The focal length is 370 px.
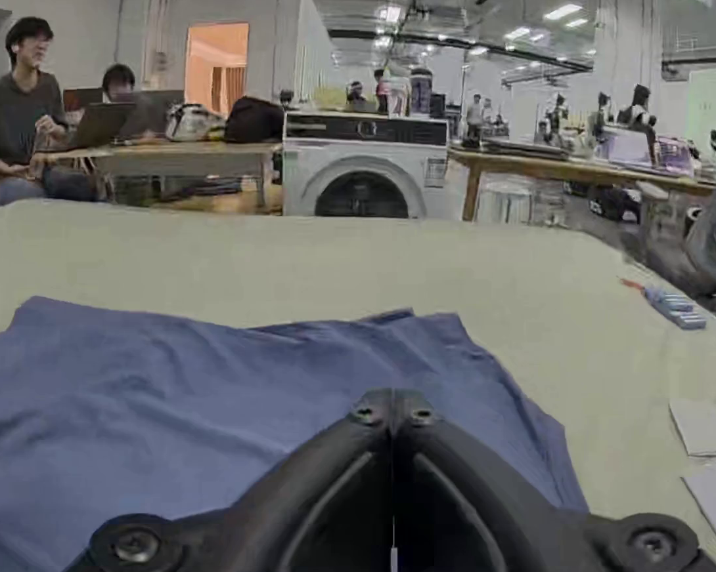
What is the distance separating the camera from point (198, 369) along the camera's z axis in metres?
0.374

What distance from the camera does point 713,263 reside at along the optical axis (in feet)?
2.925

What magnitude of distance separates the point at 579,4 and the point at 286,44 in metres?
5.705

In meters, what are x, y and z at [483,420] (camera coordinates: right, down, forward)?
(0.115, 0.130, 0.327)

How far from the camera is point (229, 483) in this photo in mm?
268

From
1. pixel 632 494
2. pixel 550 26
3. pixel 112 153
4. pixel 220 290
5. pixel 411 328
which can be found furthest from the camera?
pixel 550 26

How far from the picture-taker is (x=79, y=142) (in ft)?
3.590

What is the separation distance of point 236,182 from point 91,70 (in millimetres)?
4757

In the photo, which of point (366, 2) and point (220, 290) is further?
point (366, 2)

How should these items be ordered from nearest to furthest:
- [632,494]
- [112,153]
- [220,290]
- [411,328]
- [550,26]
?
[632,494] < [411,328] < [220,290] < [112,153] < [550,26]

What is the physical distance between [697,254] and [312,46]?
7339 millimetres

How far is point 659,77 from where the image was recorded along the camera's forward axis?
423.0 centimetres

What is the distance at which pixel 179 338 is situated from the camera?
0.407 m

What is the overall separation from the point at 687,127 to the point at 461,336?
17.468ft

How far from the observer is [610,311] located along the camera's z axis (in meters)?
0.539

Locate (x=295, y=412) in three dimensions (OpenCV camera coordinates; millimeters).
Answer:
(-59, 121, 341)

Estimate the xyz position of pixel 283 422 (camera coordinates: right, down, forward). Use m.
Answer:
(-0.069, 0.127, 0.329)

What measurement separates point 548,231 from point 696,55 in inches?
352.83

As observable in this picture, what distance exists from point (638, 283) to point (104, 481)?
906 mm

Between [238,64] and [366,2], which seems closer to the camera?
[238,64]

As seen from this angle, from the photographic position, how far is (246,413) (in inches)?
13.17

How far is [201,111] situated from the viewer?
123.6 centimetres

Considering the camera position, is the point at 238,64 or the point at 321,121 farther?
the point at 238,64
